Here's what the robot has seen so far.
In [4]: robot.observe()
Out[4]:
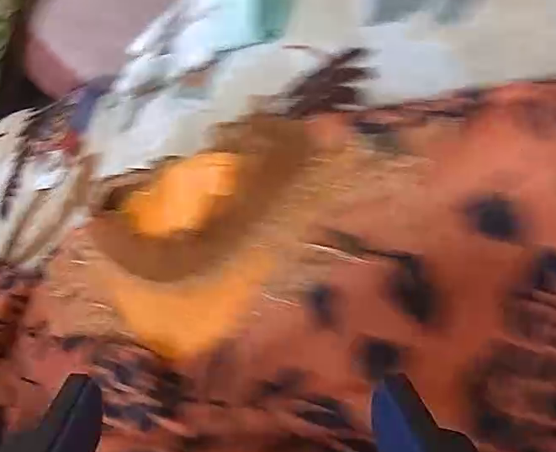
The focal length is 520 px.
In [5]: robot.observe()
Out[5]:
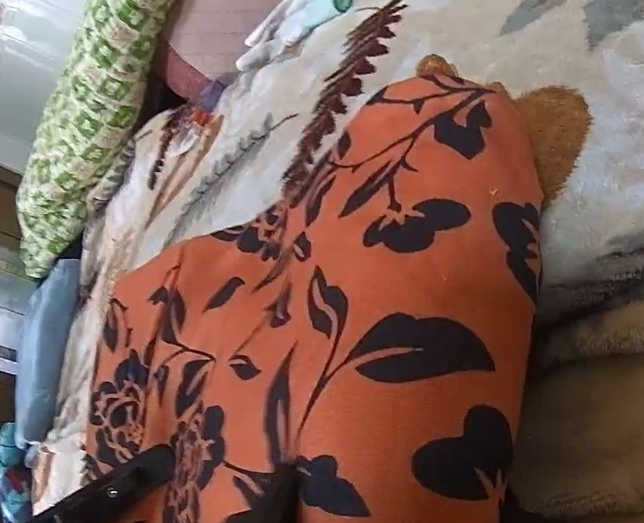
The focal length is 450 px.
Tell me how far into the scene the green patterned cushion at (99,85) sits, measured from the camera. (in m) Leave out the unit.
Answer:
0.533
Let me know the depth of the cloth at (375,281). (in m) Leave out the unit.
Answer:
0.121
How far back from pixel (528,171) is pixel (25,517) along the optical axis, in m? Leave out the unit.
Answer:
0.441
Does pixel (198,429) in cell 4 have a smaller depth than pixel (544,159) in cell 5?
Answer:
no
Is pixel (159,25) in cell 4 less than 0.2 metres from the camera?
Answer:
no
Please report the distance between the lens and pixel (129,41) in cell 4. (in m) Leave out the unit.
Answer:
0.428
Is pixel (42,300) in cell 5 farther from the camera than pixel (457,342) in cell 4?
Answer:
yes
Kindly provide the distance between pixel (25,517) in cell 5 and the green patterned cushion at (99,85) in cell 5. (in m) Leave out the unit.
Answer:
0.720
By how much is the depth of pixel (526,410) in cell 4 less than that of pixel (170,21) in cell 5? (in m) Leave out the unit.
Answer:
0.386
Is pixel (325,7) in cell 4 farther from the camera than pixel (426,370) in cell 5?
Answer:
yes
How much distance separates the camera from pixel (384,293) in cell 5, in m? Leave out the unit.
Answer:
0.117
